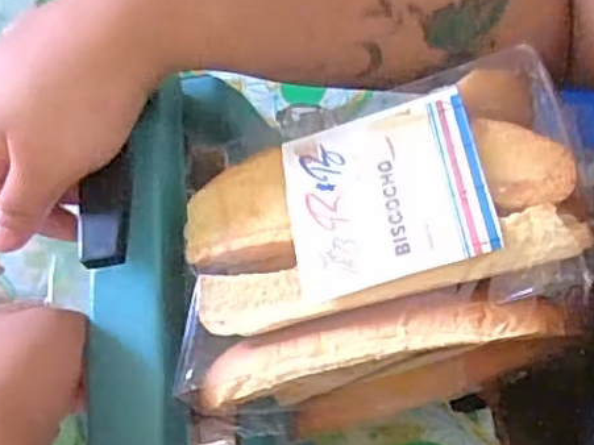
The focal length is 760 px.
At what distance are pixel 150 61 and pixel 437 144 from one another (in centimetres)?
11.0

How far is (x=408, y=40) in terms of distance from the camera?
307mm

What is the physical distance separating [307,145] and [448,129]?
56mm

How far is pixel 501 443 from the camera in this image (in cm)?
37.2

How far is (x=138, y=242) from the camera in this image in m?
0.325

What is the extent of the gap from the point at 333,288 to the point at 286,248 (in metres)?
0.026

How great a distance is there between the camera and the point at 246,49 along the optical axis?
0.300 metres

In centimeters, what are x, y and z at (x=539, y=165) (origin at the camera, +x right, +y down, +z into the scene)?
(8.9, -2.1, 26.8)

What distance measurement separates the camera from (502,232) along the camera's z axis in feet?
0.836

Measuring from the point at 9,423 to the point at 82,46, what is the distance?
13.0 centimetres

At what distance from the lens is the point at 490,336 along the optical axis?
10.07 inches

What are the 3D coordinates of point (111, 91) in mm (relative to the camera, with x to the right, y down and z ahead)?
(-66, -47, 289)

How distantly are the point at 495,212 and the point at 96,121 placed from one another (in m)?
0.149

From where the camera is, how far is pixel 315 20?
301 mm

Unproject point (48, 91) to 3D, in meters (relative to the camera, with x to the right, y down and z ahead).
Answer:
(-0.086, -0.046, 0.284)

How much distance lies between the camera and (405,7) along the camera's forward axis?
304 mm

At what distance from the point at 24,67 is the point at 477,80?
0.559 feet

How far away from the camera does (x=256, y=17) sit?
296 millimetres
